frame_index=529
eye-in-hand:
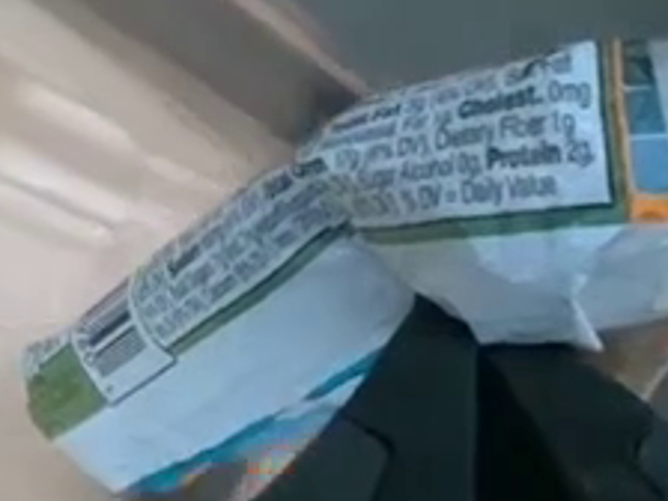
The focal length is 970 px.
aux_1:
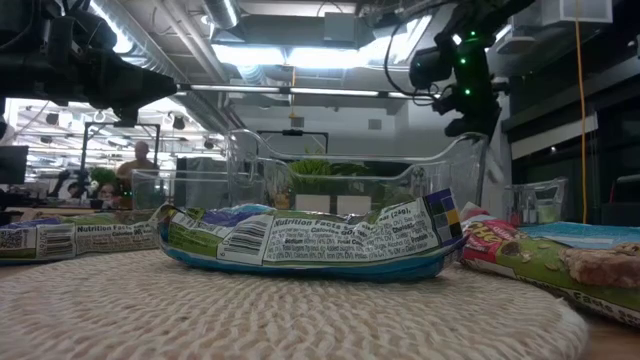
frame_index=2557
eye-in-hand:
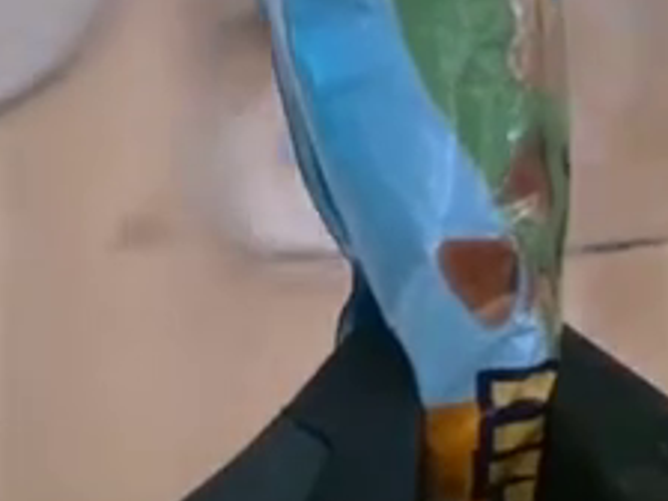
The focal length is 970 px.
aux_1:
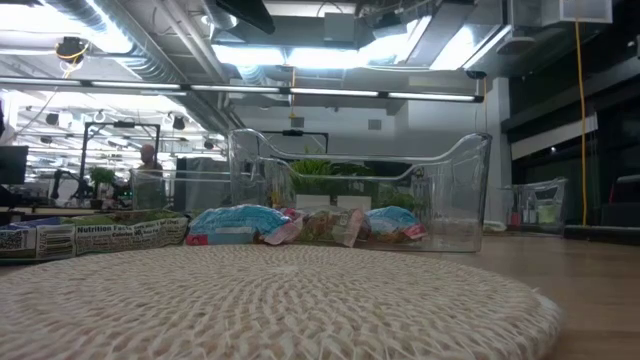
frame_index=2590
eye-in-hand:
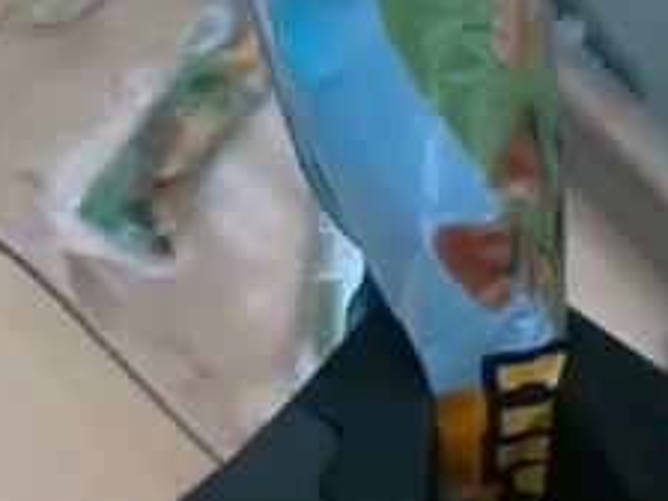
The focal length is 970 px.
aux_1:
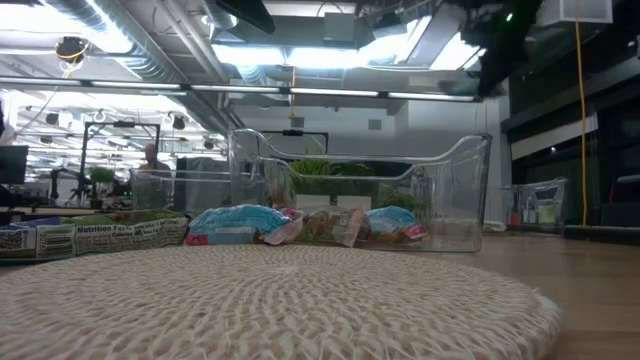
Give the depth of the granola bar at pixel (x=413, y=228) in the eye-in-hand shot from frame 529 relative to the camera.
3.8 in
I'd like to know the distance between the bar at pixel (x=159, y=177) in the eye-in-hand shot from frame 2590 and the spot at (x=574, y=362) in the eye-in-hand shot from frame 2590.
10.8 in
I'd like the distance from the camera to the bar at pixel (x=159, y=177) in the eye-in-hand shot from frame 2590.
13.5 in
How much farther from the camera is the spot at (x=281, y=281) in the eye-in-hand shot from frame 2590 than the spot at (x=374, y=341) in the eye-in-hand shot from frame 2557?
11.2 in
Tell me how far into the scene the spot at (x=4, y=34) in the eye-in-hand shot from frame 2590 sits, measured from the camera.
14.4 in
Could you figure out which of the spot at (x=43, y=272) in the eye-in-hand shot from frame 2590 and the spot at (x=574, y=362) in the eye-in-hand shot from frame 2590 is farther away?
the spot at (x=43, y=272) in the eye-in-hand shot from frame 2590
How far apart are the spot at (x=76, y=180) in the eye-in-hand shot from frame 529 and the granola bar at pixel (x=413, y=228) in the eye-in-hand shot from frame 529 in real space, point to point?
7.7 in
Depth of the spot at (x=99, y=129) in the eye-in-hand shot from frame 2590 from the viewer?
14.4 in
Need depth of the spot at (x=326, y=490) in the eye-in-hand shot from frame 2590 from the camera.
2.5 in
